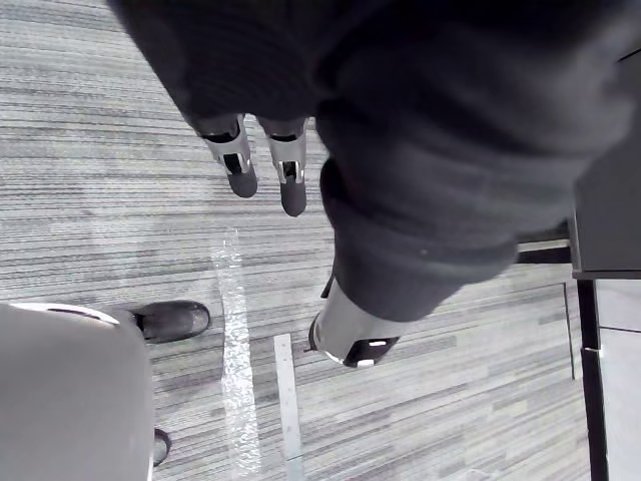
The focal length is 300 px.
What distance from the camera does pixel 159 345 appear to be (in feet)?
1.78

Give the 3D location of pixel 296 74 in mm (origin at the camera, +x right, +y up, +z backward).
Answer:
(-8, 43, -73)

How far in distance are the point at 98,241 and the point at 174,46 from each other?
56.1cm

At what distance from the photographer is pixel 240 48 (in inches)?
2.80

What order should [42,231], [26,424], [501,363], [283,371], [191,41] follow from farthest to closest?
[501,363]
[283,371]
[42,231]
[26,424]
[191,41]

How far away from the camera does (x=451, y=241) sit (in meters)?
0.07

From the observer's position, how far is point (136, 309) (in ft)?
1.72

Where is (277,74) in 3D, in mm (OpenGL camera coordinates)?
(-13, 44, -76)

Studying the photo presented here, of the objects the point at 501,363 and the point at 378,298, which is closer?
the point at 378,298

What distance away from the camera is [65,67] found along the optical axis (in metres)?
0.49

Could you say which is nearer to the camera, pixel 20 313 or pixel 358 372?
pixel 20 313

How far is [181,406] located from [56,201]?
15.99 inches

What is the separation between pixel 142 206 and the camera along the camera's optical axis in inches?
21.10

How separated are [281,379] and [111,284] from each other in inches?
14.15

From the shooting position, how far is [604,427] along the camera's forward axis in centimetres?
96.1

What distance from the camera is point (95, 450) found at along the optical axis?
6.58 inches

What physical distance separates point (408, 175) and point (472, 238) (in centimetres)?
2.1

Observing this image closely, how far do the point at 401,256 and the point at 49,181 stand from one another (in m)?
0.63

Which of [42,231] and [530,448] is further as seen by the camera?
[530,448]

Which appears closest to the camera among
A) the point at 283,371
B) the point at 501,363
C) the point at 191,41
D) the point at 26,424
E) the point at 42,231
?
the point at 191,41

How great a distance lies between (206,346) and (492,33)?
62.0 centimetres

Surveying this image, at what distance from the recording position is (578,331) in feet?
3.34

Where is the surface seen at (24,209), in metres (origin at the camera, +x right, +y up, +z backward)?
(-0.481, 0.066, -0.475)
